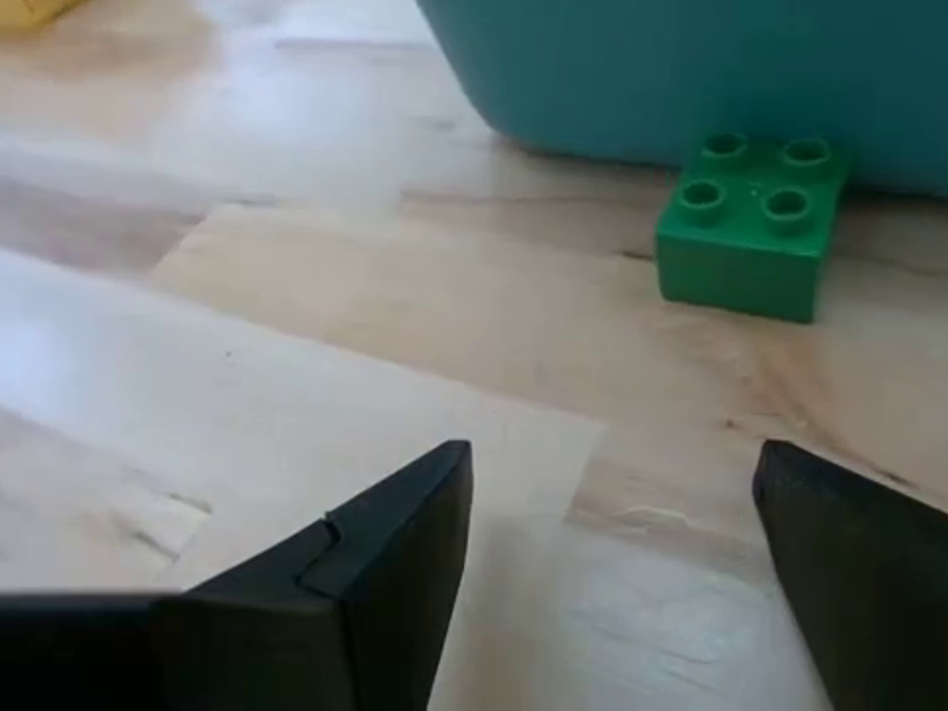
1. Vertical misalignment, gripper frame, to the green block: how much and which way? [inches]
Up 1.4 inches.
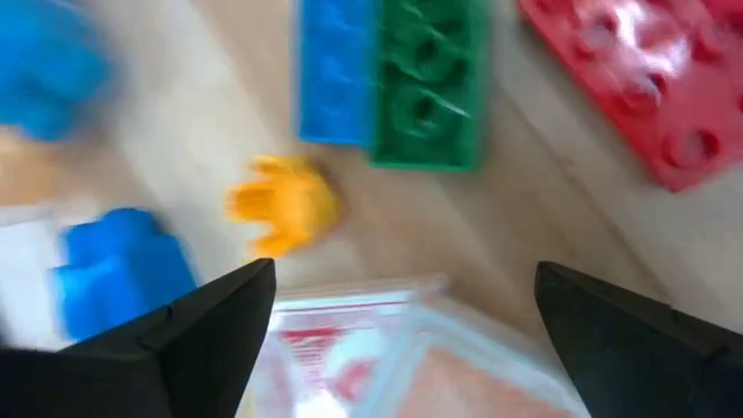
2. Vertical misalignment, gripper frame, to the green block seen at (426, 80): how much and which way? [inches]
Up 2.1 inches.
